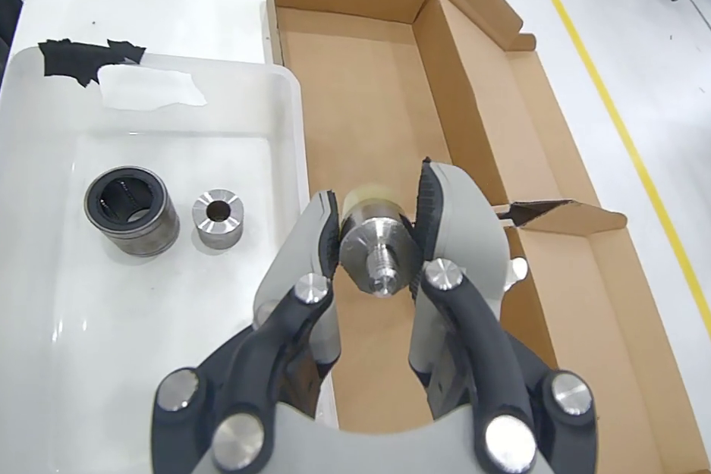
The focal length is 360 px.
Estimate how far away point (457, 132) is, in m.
0.449
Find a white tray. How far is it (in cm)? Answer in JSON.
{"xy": [70, 331], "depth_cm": 26.4}
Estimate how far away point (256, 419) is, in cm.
5.9
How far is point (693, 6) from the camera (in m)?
3.304
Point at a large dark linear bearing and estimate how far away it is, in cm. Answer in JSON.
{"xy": [127, 203], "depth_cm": 28.8}
